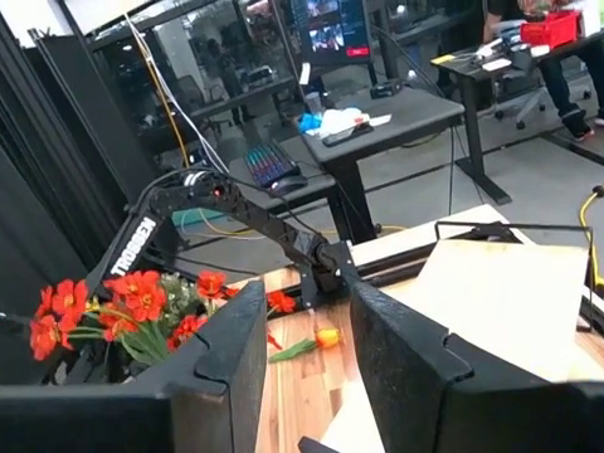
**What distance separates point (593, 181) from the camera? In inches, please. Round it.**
99 inches, roughly.

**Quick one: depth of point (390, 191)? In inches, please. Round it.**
Somewhere near 127 inches.

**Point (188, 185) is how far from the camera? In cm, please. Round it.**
The depth is 60 centimeters.

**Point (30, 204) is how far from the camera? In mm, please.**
Approximately 2421 millimeters.

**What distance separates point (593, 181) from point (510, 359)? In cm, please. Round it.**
Looks like 259 centimeters.

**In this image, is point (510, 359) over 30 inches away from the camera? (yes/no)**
no

